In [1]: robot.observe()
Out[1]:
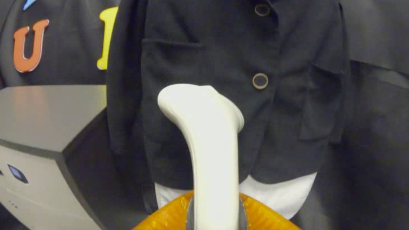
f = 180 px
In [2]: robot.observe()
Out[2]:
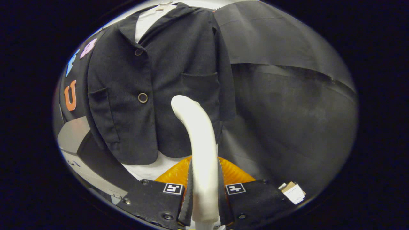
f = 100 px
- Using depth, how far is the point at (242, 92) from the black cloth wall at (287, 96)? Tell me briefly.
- Somewhere around 23.0 centimetres.
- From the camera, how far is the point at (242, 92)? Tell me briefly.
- 47.7 centimetres or so.
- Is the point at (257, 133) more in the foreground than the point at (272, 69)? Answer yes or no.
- No
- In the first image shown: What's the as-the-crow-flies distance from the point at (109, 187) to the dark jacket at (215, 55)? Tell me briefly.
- approx 29.3 centimetres
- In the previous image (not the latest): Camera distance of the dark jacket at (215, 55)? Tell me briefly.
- 22.6 centimetres from the camera.
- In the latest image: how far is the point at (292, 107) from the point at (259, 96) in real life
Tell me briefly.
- It comes to 16.4 centimetres.
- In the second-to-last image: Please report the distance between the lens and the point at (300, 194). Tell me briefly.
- Its depth is about 29.9 centimetres.
